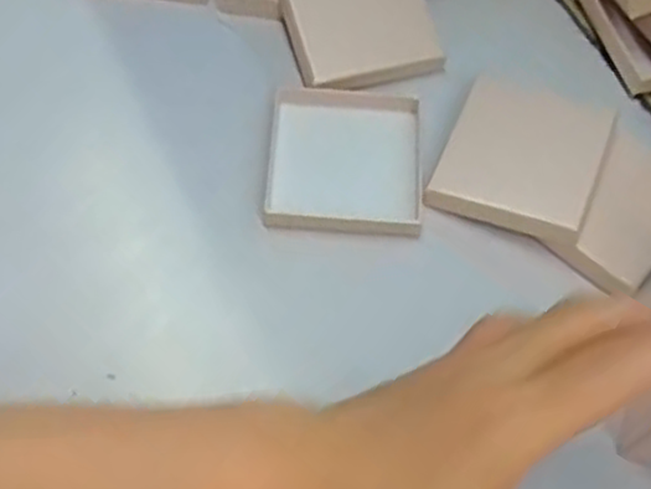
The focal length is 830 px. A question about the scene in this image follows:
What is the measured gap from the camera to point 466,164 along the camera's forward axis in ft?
1.325

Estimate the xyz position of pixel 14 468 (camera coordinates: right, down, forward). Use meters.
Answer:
(-0.091, 0.066, 0.245)

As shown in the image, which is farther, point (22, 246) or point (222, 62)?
point (222, 62)

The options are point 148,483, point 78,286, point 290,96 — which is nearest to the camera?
point 148,483

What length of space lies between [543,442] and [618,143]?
0.215 metres

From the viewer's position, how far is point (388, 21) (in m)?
0.445

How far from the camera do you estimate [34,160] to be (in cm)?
40.7

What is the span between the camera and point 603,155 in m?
0.399

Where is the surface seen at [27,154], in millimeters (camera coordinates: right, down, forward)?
(-145, -44, 408)

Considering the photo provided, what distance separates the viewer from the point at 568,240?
389 millimetres

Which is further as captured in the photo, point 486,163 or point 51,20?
point 51,20

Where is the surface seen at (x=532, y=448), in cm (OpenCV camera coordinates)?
(5.9, 5.8, 23.6)

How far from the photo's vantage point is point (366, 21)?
44.2cm

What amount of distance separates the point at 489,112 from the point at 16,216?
235mm

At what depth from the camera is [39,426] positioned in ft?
0.825

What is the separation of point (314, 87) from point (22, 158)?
14.8 centimetres

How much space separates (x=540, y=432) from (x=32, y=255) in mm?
252

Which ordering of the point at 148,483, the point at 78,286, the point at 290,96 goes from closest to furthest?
the point at 148,483 → the point at 78,286 → the point at 290,96

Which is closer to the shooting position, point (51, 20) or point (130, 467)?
point (130, 467)

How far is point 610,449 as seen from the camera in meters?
0.358

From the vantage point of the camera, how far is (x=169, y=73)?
43.5 cm

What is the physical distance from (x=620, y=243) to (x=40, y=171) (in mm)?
280

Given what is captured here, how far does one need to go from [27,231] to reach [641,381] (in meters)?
0.281
